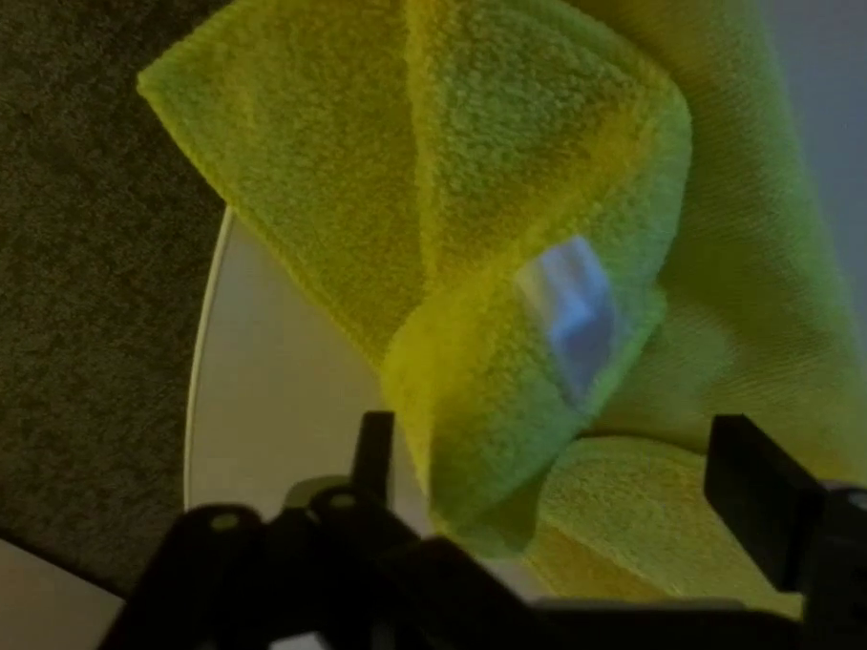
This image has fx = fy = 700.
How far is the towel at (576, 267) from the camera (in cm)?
18.2
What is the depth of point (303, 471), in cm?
27.3
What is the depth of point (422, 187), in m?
0.183
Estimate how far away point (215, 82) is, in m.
0.174
